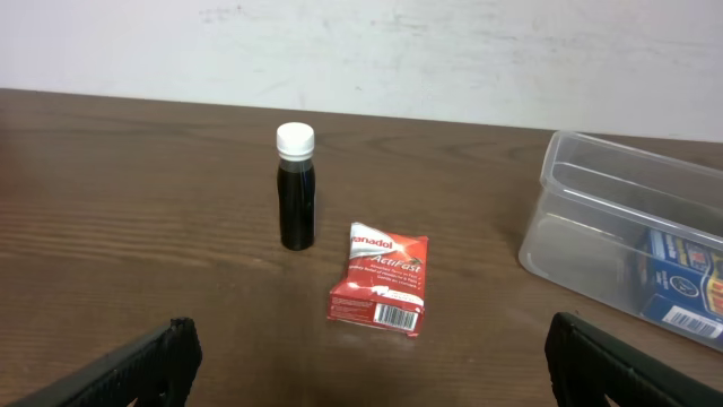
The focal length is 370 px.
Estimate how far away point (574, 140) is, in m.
0.32
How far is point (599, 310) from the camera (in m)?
0.32
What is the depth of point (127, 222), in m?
0.34
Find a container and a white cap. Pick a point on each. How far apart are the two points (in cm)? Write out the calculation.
Container: at (628, 213), depth ≈ 27.2 cm
White cap: at (295, 133), depth ≈ 28.9 cm
Difference in the image plane ≈ 26.0 cm
Depth difference = 28.9 - 27.2 = 1.7 cm
Total distance = sqrt(difference in the image plane^2 + depth difference^2) = sqrt(26.0^2 + 1.7^2) = 26.1 cm
